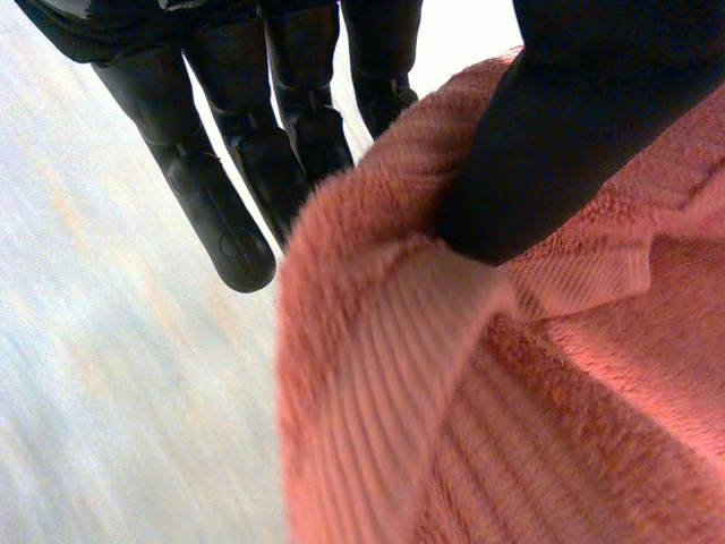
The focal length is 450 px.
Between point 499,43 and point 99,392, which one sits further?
point 499,43

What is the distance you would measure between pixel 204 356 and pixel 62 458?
0.167m

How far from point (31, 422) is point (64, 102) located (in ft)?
1.166

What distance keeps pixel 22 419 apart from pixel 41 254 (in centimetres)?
17.2

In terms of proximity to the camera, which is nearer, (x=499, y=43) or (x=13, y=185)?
(x=13, y=185)

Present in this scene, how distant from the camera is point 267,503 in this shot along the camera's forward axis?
0.466 metres

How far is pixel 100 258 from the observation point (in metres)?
0.485

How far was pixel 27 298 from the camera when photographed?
46.6 cm

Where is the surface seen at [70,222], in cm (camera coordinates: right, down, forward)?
(-32.4, -5.9, 48.8)

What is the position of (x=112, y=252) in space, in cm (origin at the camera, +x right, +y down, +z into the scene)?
(-27.8, -2.6, 48.9)

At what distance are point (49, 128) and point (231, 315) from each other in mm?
300

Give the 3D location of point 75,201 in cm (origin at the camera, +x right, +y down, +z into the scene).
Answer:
(-32.2, -8.3, 49.3)

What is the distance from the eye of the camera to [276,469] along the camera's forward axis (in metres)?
0.473

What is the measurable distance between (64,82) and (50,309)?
10.54 inches

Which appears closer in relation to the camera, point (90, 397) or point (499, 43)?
point (90, 397)

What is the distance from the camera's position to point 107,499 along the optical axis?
1.456 ft

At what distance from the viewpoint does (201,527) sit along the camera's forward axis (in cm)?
45.2

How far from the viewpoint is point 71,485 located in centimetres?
44.1

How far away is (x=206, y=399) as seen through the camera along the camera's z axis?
47.6 centimetres

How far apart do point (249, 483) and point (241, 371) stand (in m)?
0.117

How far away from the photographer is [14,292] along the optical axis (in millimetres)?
465
